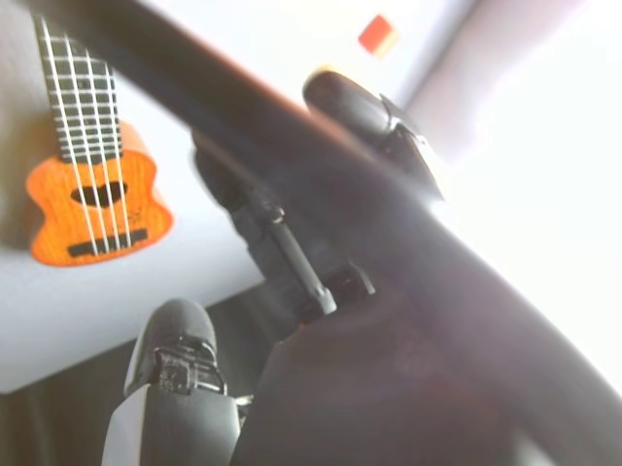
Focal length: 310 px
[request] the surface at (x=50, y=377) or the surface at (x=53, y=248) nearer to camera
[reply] the surface at (x=53, y=248)
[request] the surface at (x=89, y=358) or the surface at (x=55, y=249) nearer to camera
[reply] the surface at (x=55, y=249)
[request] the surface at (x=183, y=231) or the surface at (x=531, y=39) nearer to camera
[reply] the surface at (x=531, y=39)
